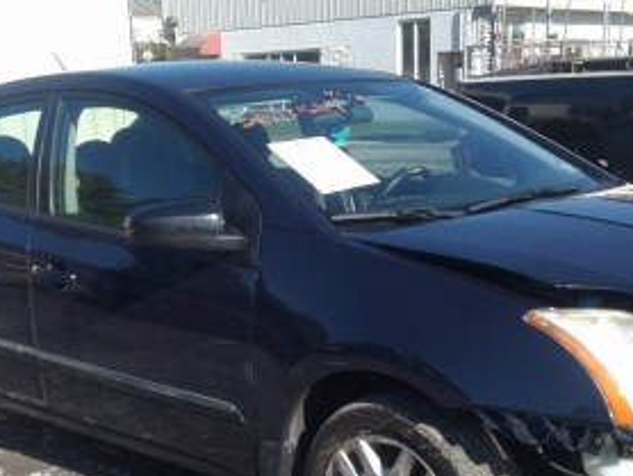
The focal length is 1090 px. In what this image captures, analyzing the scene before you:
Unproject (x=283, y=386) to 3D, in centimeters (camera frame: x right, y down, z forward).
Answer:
(-10, 47, 340)

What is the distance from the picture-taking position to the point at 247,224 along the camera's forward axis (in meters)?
3.51

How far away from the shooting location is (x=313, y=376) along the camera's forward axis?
330cm

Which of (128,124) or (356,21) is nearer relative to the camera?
(128,124)

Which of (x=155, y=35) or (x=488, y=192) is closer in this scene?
(x=488, y=192)

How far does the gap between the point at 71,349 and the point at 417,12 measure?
31.5 meters

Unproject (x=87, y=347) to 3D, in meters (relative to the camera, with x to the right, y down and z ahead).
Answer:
(-0.86, 0.41, 4.08)

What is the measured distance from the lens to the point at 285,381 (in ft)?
11.1

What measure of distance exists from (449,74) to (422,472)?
30633mm

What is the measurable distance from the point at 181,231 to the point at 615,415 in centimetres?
146

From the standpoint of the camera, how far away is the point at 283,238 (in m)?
3.42

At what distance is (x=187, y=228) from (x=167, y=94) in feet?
2.38

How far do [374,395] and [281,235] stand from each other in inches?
23.2

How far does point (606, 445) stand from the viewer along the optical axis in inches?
112

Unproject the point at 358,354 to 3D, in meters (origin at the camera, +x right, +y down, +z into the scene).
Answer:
(0.12, 0.34, 3.15)

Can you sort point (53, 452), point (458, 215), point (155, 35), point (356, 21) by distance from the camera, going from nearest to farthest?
point (458, 215)
point (53, 452)
point (356, 21)
point (155, 35)

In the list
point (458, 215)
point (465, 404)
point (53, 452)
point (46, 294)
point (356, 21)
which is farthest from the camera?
point (356, 21)

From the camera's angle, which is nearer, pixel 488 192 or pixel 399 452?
pixel 399 452

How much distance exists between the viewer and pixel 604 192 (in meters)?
4.02

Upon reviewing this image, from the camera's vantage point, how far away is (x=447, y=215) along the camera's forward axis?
352 centimetres

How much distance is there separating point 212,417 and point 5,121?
1.82 metres

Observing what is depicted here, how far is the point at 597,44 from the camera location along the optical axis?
32.5 meters

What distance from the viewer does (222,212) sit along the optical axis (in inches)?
140
